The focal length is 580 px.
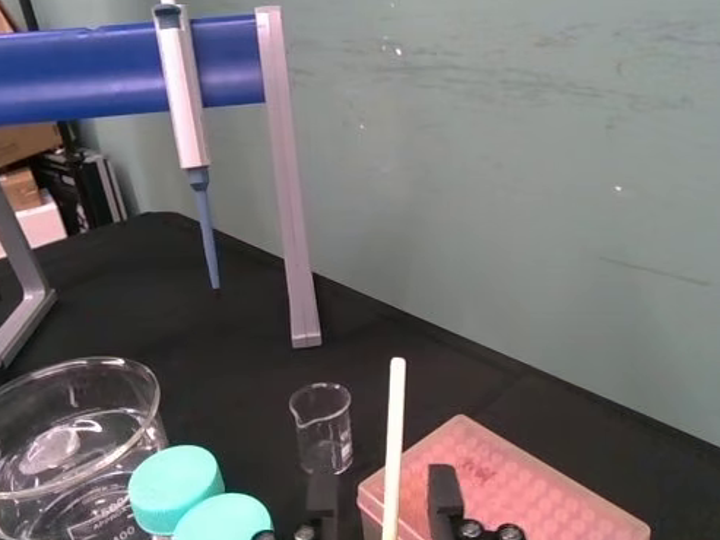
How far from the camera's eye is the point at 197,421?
16.87 inches

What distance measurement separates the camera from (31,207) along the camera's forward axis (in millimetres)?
1614

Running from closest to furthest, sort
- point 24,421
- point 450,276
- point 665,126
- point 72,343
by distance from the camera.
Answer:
point 24,421 < point 72,343 < point 665,126 < point 450,276

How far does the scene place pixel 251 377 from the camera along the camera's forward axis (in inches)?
18.67

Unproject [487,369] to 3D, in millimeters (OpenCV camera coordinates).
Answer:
(103, 81, 466)

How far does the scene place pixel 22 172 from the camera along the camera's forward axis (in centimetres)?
162.6

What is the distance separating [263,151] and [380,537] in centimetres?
92.0

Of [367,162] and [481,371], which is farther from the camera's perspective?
[367,162]

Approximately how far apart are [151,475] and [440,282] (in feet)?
2.360

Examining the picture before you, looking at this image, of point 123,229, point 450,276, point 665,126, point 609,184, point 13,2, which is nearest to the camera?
point 665,126

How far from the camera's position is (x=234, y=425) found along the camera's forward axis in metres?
0.423

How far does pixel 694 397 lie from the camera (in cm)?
66.7

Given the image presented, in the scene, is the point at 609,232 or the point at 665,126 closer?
the point at 665,126

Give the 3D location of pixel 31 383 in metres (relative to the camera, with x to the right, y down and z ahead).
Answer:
(-0.168, 0.058, 0.287)

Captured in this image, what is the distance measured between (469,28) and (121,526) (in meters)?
0.657

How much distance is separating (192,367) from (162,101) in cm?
22.2

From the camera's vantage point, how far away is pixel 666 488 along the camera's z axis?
13.67 inches

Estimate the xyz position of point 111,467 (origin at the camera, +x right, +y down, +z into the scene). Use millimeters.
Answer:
(-105, 84, 237)

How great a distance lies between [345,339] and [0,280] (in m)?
0.452

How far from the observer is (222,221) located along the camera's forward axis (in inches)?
52.63

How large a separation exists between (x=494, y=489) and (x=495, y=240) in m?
0.540

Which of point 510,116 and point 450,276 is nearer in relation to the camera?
point 510,116

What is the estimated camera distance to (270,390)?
458mm
